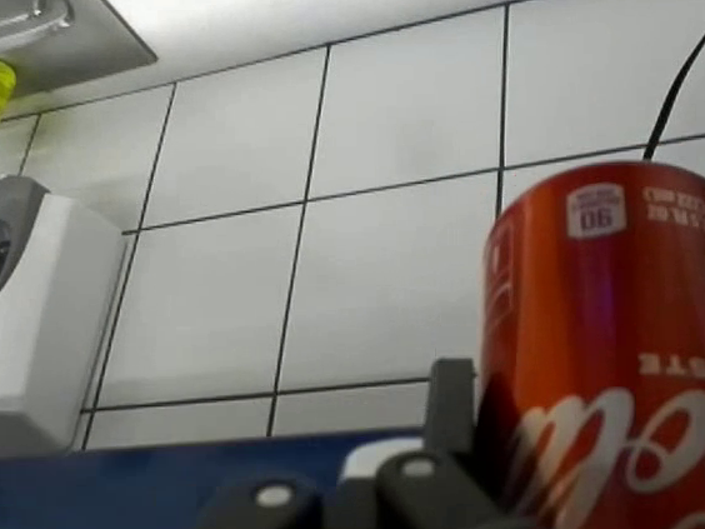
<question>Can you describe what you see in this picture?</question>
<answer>A red can with white lettering appears upside down beside dark gripper parts, with white tiles, a white and grey fixture and a blue surface also in view.</answer>
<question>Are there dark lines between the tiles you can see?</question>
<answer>Yes, there are.</answer>
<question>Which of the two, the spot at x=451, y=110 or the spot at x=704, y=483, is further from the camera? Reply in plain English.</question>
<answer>Looking at the spot at x=451, y=110 and the spot at x=704, y=483, the one further back is the spot at x=451, y=110.</answer>
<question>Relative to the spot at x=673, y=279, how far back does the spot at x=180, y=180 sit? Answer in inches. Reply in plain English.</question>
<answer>Along the depth axis, the spot at x=180, y=180 lies beyond the spot at x=673, y=279 by 34.2 inches.</answer>
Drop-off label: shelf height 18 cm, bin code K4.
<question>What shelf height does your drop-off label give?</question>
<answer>18 cm</answer>
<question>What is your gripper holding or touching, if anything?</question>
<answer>Your gripper's dark parts are right next to the red can, but it isn't clear whether they are gripping it.</answer>
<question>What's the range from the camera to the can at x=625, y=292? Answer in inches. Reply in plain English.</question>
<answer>Seen from the camera, the can at x=625, y=292 lies at a depth of 5.8 inches.</answer>
